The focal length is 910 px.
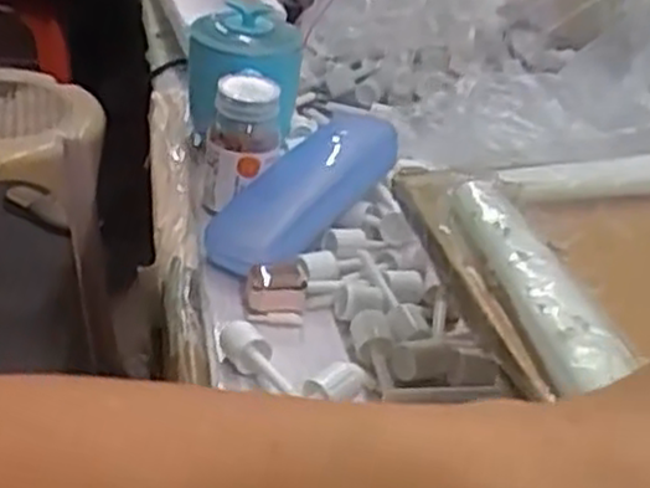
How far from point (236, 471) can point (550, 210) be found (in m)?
0.25

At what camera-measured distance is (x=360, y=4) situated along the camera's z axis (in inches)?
28.42

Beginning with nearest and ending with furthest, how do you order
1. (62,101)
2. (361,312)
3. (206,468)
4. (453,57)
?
(206,468) → (361,312) → (453,57) → (62,101)

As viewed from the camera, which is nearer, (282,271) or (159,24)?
(282,271)

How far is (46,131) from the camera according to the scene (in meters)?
1.34

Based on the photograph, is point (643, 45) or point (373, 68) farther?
point (373, 68)

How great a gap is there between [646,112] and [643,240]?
12.0 centimetres

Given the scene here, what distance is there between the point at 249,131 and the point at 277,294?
11.7 cm

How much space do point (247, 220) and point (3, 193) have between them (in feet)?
5.12

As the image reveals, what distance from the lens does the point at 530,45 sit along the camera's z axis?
0.71 m

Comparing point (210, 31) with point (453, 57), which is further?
point (453, 57)

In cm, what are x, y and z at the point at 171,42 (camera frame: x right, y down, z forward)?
(-16.3, -21.2, 96.9)

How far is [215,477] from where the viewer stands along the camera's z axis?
0.21 metres

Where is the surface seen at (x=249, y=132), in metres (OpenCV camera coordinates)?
(-0.046, -0.068, 0.562)

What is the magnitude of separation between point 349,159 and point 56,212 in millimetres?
1444

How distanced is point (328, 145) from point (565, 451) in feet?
1.27

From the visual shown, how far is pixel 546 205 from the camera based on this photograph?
16.67 inches

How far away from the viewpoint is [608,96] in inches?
22.40

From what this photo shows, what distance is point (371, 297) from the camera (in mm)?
494

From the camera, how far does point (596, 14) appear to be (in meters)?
0.69

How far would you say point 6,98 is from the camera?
1.44 metres

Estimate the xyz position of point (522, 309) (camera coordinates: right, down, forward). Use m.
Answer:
(0.073, 0.025, 0.341)

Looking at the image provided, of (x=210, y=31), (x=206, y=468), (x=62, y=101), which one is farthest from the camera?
(x=62, y=101)
